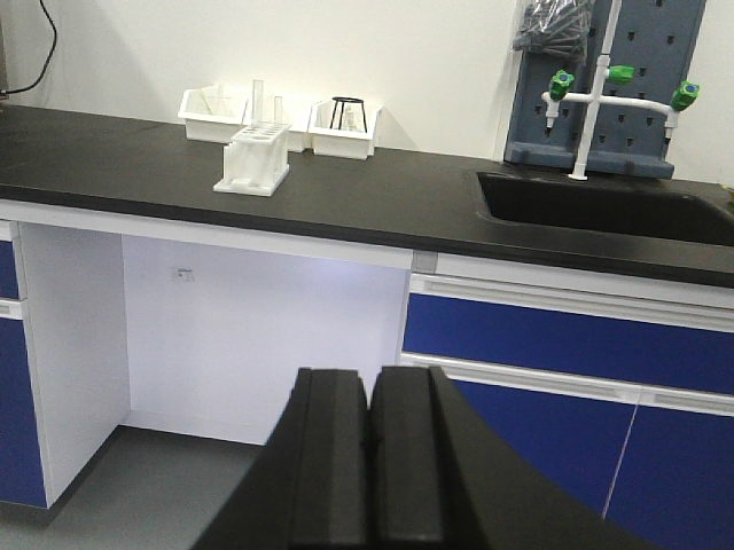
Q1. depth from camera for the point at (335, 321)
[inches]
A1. 53.3

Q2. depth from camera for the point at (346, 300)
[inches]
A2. 52.4

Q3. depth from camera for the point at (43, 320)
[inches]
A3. 42.4

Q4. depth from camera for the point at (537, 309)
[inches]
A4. 35.5

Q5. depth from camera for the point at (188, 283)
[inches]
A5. 53.4

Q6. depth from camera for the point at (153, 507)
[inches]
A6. 50.9

